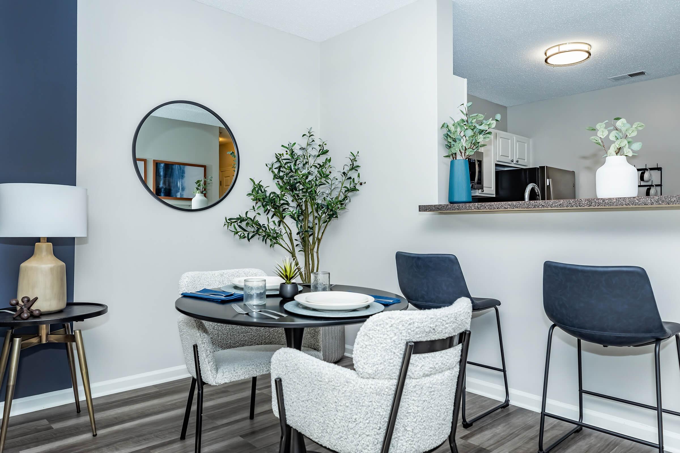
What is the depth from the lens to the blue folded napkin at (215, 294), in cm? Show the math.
Edges: (188, 292), (240, 299)
Actual size parallel to the image plane ≈ 22.5 cm
Apparent size = √((240 - 188)² + (299 - 292)²) = 52 px
Focal length ≈ 460 px
Distance from the camera = focal length × actual size / apparent size = 460 × 22.5 / 52 = 199.0 cm
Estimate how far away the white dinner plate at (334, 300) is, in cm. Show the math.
Edges: (295, 300), (373, 300)
Actual size parallel to the image plane ≈ 29.6 cm
Apparent size = 373 - 295 = 78 px
Distance from the camera = focal length × actual size / apparent size = 460 × 29.6 / 78 = 174.6 cm
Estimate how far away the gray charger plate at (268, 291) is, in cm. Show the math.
Edges: (221, 289), (302, 290)
Actual size parallel to the image plane ≈ 37.4 cm
Apparent size = √((302 - 221)² + (290 - 289)²) = 81 px
Distance from the camera = focal length × actual size / apparent size = 460 × 37.4 / 81 = 212.4 cm
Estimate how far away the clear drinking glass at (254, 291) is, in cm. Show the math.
Edges: (254, 277), (254, 305)
Actual size parallel to the image plane ≈ 10.6 cm
Apparent size = 305 - 277 = 28 px
Distance from the camera = focal length × actual size / apparent size = 460 × 10.6 / 28 = 174.1 cm
